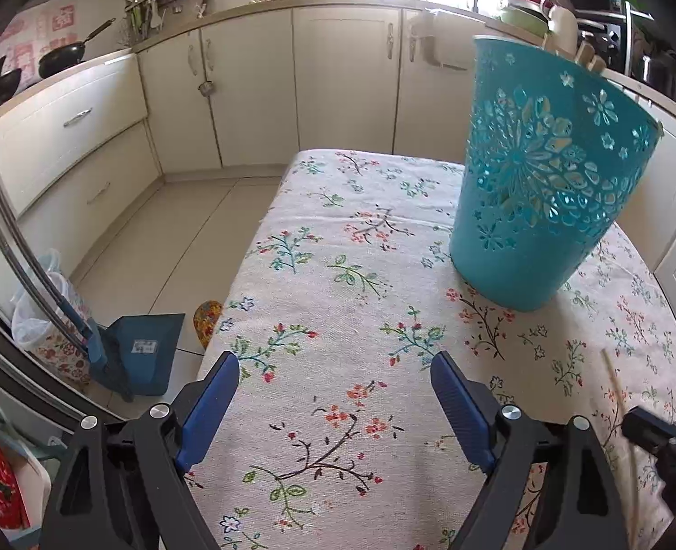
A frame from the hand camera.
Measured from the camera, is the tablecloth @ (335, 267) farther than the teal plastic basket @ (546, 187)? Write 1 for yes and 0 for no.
1
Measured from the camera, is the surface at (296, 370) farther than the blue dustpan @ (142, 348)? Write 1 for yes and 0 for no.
0
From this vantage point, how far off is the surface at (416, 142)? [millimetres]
930 millimetres
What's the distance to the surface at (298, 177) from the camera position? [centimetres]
26.5 centimetres
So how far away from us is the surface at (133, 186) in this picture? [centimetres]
94.5 centimetres
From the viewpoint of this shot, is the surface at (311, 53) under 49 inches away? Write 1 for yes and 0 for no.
1
